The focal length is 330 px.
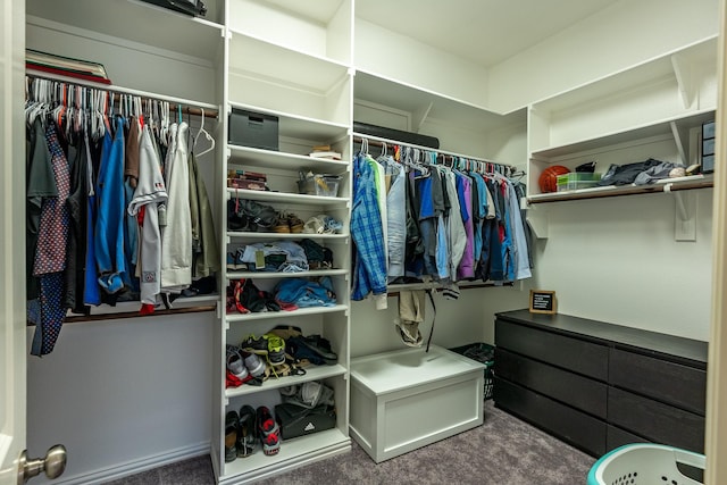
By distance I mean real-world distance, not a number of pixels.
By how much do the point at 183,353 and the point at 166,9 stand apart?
173 centimetres

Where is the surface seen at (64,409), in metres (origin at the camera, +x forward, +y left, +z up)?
(1.62, 1.46, -0.82)

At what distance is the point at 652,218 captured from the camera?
6.84 ft

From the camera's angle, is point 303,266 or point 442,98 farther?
point 442,98

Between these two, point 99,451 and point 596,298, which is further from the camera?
point 596,298

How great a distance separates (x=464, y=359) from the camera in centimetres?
235

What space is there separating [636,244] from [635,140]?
2.21 ft

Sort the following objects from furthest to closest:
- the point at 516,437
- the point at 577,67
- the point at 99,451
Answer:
the point at 577,67, the point at 516,437, the point at 99,451

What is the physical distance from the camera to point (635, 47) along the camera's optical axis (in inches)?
85.4

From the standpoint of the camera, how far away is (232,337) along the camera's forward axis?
198 cm

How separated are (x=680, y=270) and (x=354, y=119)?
2.27 metres

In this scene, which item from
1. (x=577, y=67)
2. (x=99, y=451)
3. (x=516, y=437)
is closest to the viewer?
(x=99, y=451)

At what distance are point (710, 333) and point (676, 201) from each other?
215 centimetres

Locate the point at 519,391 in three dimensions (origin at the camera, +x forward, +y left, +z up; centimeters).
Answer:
(229, -108, -103)

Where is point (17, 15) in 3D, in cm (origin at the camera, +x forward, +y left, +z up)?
(57, 59, 39)

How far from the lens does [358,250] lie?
1.91 m

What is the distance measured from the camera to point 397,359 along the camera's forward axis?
7.85ft

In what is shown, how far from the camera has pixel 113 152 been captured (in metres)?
1.40

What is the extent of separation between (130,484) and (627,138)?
11.3 ft

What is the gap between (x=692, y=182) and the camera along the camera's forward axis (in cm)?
171

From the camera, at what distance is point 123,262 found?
4.50ft

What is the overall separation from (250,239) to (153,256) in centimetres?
62
